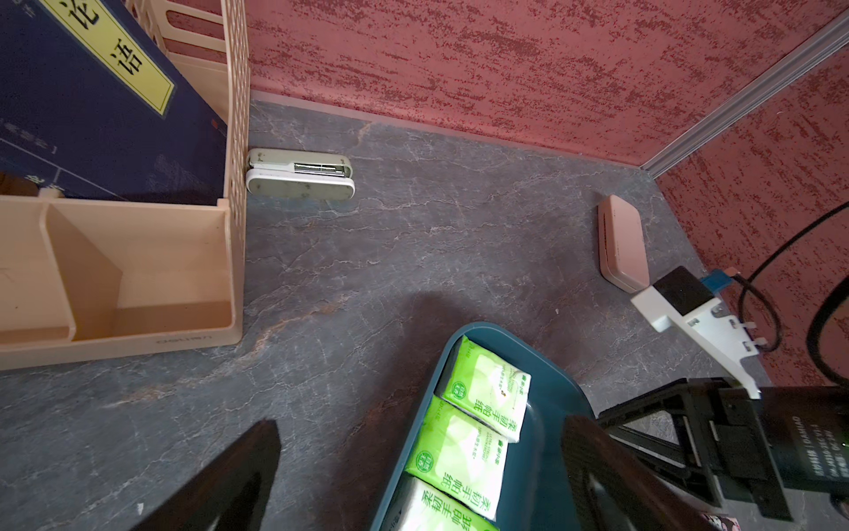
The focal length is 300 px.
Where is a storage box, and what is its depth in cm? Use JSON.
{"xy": [122, 277], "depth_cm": 22.6}
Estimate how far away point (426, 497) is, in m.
0.200
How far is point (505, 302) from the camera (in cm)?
37.2
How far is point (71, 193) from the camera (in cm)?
16.6
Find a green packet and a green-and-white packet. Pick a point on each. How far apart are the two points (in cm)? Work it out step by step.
Green packet: pixel (458, 456), depth ≈ 21.9 cm
Green-and-white packet: pixel (422, 509), depth ≈ 19.6 cm
Offset across the image ≈ 3.2 cm
Depth offset = 21.9 - 19.6 = 2.3 cm
Straight-line distance = sqrt(offset across the image^2 + depth offset^2) = sqrt(3.2^2 + 2.3^2) = 3.9 cm
